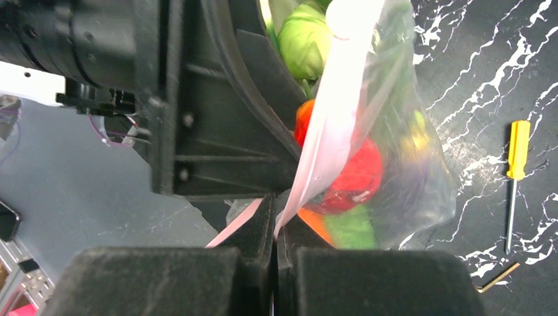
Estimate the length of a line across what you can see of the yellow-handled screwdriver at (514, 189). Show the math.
Actual span ≈ 16.3 cm
Edge pixels: (508, 253), (521, 121)
Apparent span = √((521 − 508)² + (253 − 121)²) = 133 px
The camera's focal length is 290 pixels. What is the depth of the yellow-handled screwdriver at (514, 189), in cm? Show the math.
Distance from the camera = focal length × actual span ÷ apparent span = 290 × 16.3 ÷ 133 = 35.5 cm
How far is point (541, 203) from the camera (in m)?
0.34
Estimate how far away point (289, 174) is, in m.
0.14
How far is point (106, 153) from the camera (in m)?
0.55
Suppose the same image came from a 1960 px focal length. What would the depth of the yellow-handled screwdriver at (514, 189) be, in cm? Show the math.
Distance from the camera = focal length × actual span ÷ apparent span = 1960 × 16.3 ÷ 133 = 240.2 cm
